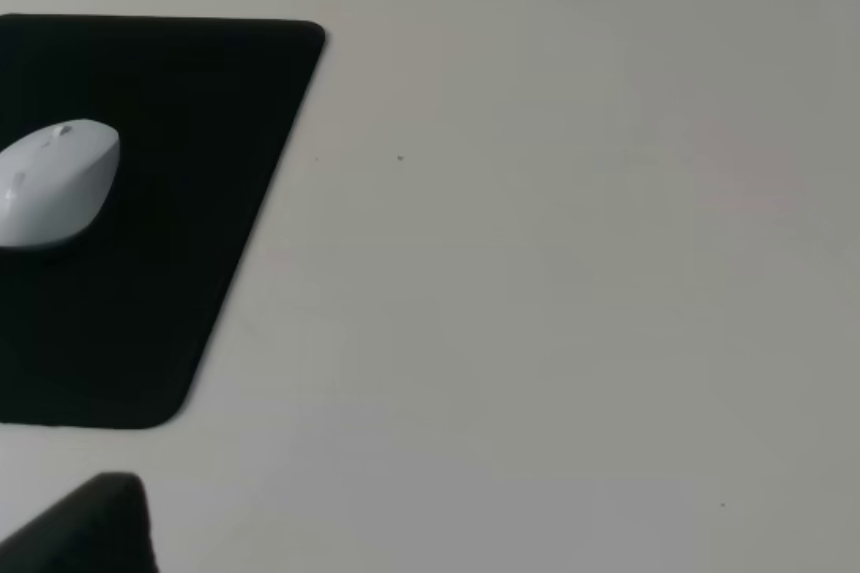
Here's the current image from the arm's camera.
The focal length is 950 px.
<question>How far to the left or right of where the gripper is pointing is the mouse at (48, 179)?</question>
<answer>Left by 231 mm.</answer>
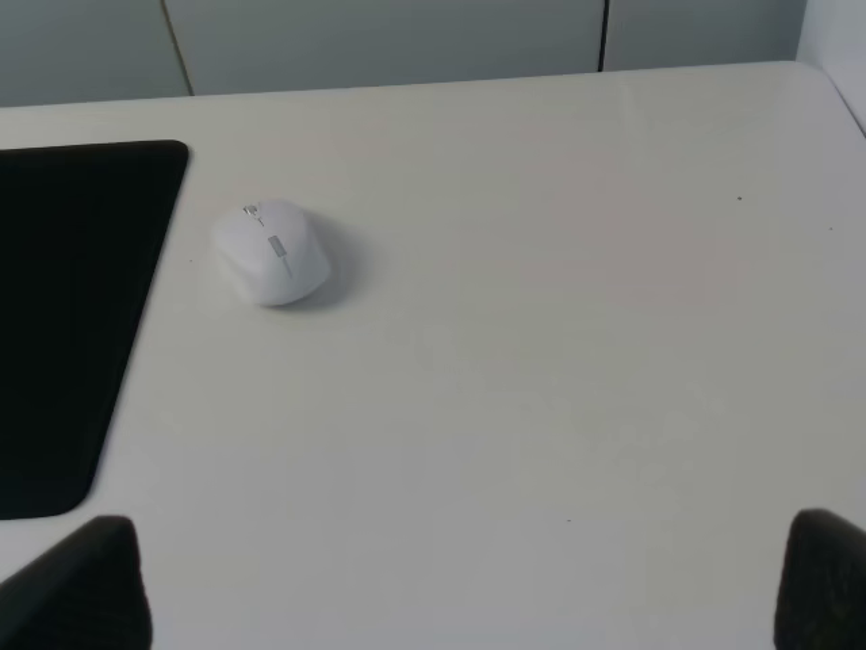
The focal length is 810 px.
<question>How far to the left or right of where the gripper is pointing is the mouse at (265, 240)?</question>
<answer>Left by 102 mm.</answer>
